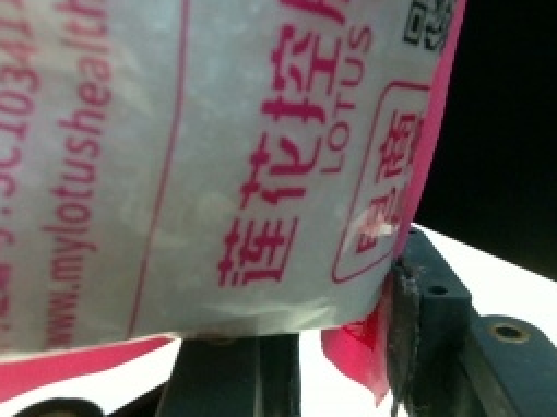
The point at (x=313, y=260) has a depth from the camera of 0.068 metres.
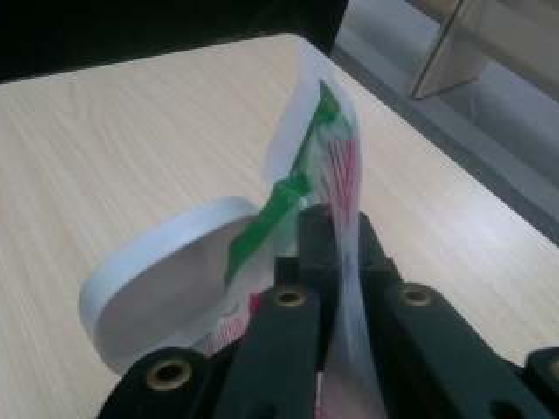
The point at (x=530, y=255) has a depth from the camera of 0.391 metres.
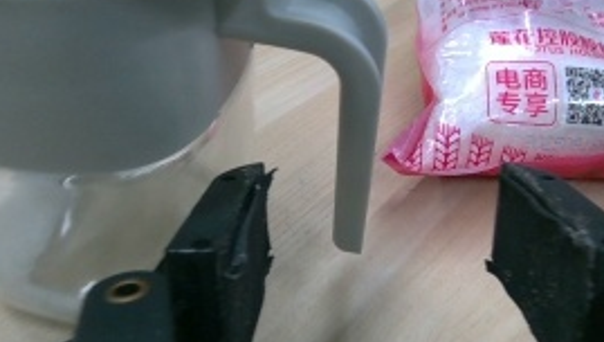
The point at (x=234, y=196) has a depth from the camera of 0.089 metres.
